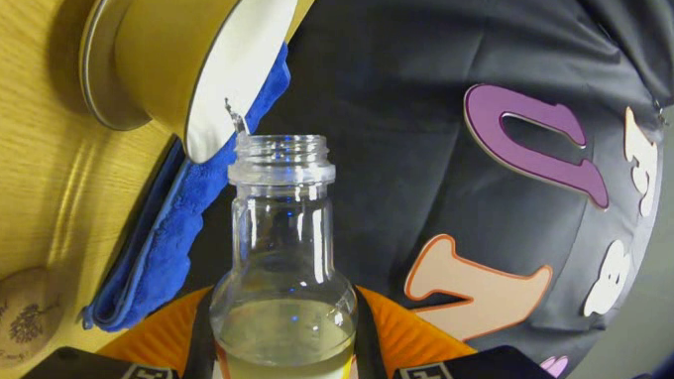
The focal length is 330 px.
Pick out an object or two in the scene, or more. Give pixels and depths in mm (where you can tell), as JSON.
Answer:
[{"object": "round wooden coaster", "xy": [15, 317]}, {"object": "saucer", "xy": [118, 31], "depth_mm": 64}, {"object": "cloth", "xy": [178, 219]}, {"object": "bottle", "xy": [284, 279], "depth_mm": 108}, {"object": "teacup", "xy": [193, 51], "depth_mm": 63}]

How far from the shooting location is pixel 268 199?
10.3 centimetres

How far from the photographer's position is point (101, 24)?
56mm

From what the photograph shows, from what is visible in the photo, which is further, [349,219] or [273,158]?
[349,219]

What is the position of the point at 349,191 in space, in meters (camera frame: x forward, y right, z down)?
(0.496, 0.020, 0.005)

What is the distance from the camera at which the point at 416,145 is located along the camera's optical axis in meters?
0.505

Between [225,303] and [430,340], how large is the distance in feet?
0.252

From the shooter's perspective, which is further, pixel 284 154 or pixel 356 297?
pixel 356 297

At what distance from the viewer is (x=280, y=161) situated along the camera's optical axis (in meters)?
0.101

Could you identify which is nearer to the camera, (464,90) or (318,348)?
(318,348)

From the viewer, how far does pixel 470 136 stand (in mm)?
501

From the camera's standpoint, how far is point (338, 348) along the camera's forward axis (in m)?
0.110

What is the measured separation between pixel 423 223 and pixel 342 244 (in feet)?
0.441

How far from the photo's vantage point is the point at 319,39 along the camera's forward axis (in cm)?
47.2

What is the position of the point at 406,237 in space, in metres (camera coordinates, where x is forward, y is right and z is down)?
(0.492, 0.112, 0.088)

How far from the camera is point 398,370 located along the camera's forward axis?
7.9 cm

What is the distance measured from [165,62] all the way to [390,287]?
48.5 cm

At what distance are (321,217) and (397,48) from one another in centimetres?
46.4
